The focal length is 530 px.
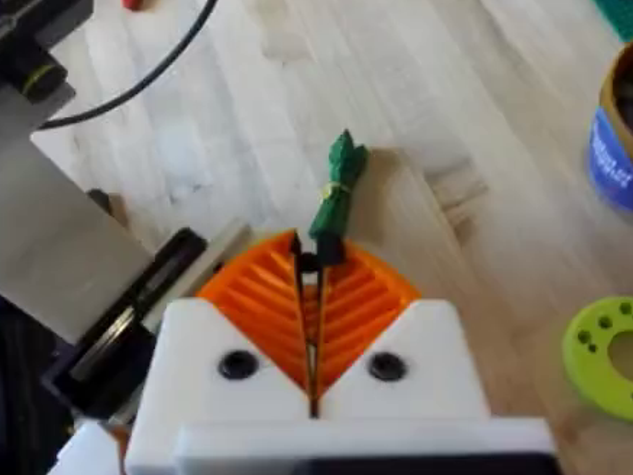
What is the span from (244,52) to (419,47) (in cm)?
18.7

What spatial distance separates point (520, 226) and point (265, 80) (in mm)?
292

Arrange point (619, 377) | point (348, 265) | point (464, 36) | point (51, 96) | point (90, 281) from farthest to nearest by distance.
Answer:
1. point (464, 36)
2. point (619, 377)
3. point (90, 281)
4. point (51, 96)
5. point (348, 265)

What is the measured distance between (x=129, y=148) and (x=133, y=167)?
0.080 feet

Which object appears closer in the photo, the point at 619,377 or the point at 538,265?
the point at 619,377

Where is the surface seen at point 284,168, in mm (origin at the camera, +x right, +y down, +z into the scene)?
(-31, -67, 510)

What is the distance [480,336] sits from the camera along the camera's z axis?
429 millimetres

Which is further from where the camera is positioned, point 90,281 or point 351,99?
point 351,99

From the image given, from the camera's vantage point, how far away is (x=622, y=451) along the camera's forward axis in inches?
15.27

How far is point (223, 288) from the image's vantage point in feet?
0.548

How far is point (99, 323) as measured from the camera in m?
0.246

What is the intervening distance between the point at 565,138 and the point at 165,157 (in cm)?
38.4

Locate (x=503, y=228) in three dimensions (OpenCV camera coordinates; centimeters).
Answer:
(16.1, -0.8, 46.3)

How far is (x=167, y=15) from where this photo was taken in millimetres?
610

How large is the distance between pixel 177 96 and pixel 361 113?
7.83 inches

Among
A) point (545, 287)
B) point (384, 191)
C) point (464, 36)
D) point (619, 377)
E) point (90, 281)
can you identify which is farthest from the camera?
point (464, 36)

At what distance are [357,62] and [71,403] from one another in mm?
430

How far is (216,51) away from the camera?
1.901ft

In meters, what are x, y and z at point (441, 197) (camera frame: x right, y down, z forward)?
(0.112, -0.036, 0.481)

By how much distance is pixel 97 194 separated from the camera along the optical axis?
51.9 centimetres

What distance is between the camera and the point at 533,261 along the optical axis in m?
0.449

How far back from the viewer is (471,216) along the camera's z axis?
1.542 feet

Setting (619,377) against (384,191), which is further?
(384,191)
